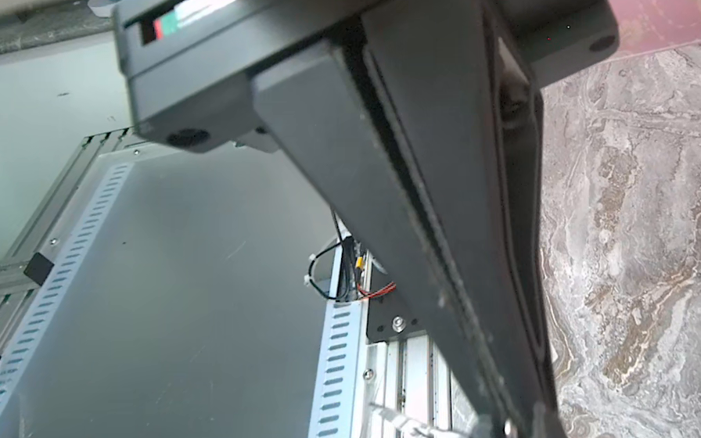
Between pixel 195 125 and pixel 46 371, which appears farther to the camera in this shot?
pixel 46 371

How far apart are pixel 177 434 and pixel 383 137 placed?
0.555 metres

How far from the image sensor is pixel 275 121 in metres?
0.102

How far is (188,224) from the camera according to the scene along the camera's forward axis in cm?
78.1

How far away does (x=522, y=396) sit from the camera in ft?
0.312

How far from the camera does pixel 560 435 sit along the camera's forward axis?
85 millimetres

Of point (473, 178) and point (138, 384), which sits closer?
point (473, 178)

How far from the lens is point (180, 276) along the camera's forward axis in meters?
0.728

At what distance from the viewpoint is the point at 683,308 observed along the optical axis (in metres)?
0.440

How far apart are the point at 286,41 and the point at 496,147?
0.137ft

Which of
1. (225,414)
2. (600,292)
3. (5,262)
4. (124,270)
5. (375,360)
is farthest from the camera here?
(5,262)

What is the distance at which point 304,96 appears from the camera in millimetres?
99

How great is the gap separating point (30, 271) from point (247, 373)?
0.357 meters

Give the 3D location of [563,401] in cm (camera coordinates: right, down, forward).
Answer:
(18.5, 14.9, 44.7)

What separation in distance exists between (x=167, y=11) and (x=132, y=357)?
60.9 cm

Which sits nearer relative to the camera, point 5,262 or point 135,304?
point 135,304

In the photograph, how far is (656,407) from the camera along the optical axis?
0.408 m

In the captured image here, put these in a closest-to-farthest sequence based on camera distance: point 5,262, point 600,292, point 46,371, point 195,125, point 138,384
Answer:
point 195,125 < point 600,292 < point 138,384 < point 46,371 < point 5,262

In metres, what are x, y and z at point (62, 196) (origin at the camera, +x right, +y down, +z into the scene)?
(-0.392, -0.041, 0.927)

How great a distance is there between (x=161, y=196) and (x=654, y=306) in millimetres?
664

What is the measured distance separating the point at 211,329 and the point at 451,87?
599mm

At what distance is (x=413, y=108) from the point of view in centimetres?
9.2

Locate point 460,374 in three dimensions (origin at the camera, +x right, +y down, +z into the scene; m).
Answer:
(0.021, 0.026, 0.099)
